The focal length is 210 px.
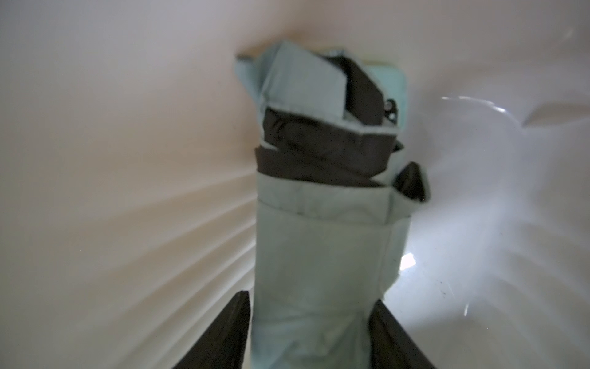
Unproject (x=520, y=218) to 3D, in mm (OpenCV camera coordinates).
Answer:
(110, 16, 103)

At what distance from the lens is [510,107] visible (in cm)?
9.3

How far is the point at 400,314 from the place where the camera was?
0.137m

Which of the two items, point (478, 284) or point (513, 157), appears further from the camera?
point (478, 284)

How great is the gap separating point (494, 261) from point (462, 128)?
0.230ft

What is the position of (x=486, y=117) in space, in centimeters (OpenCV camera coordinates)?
(8.7, -3.0, 9.7)

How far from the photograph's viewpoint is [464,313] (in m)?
0.124

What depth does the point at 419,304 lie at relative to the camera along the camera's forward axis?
131mm

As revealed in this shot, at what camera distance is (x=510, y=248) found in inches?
4.27

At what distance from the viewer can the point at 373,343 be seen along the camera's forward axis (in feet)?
0.265

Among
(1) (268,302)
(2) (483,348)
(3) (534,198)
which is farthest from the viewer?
(2) (483,348)

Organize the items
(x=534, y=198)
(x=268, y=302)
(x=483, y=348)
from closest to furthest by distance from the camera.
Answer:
(x=268, y=302)
(x=534, y=198)
(x=483, y=348)

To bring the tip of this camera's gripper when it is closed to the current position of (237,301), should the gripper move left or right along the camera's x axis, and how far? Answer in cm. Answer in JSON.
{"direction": "left", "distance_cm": 2.7}

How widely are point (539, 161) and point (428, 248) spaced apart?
6.3 cm

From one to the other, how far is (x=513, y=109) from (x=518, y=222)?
0.052 m

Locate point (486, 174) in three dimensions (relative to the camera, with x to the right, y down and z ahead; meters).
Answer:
(0.092, -0.005, 0.103)

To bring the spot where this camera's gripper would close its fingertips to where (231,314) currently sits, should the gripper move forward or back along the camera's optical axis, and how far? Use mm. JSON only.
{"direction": "back", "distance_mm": 17}

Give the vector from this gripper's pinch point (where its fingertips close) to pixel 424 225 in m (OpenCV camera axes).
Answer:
(0.070, -0.029, 0.024)

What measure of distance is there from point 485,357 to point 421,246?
77mm

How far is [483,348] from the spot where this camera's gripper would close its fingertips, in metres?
0.121

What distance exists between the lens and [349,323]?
0.244 ft

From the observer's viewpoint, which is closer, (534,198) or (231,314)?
(231,314)

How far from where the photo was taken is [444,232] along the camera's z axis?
11.7 centimetres

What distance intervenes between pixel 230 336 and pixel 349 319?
0.140 feet

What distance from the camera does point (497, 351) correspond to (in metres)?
0.124

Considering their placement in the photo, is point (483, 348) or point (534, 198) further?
point (483, 348)

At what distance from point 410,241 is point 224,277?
0.148 m
